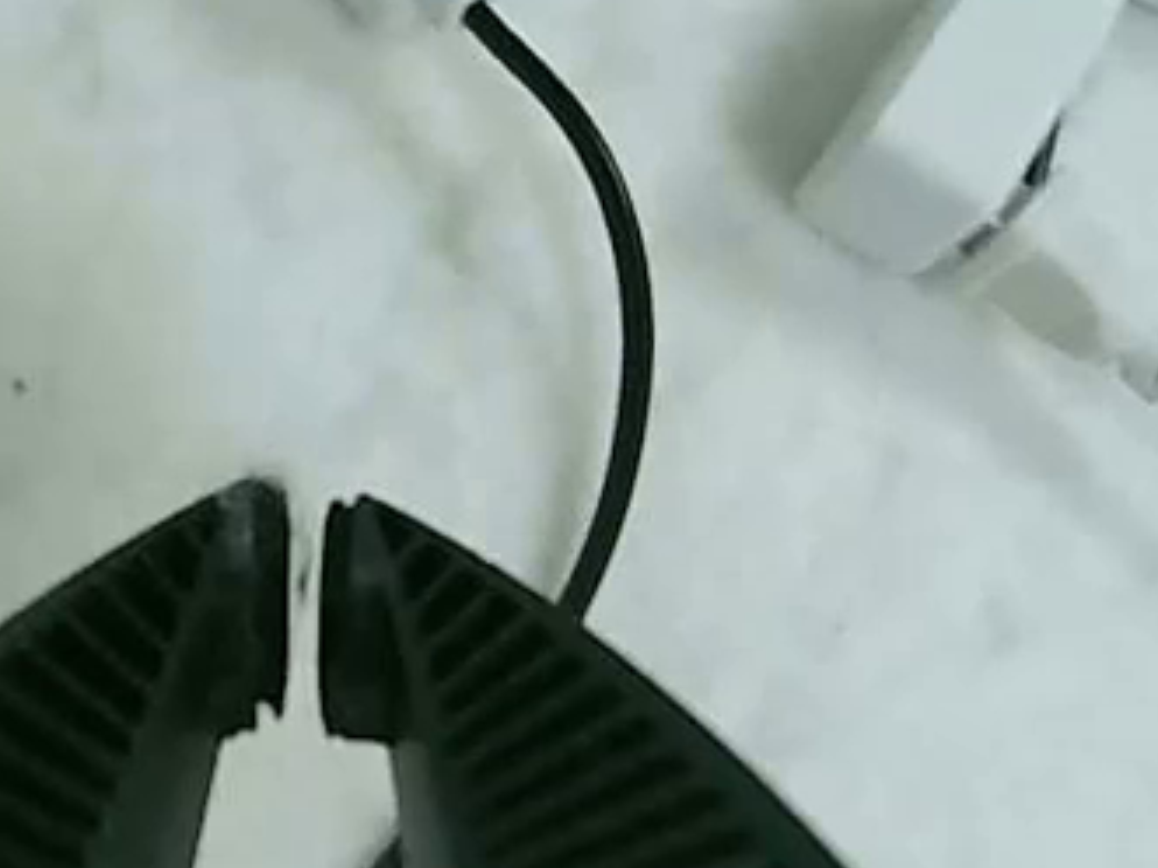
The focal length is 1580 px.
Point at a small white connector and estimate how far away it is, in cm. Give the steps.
Position in the image: (914, 180)
Edge pixels: (908, 33), (1047, 127)
Apparent span = sqrt((1047 - 908)^2 + (127 - 33)^2) = 168 px
True span ≈ 2.2 cm
Depth = focal length * true span / apparent span = 1580 * 2.2 / 168 = 20.7 cm
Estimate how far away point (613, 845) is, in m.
0.09
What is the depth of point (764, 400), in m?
0.22
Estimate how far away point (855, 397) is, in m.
0.22
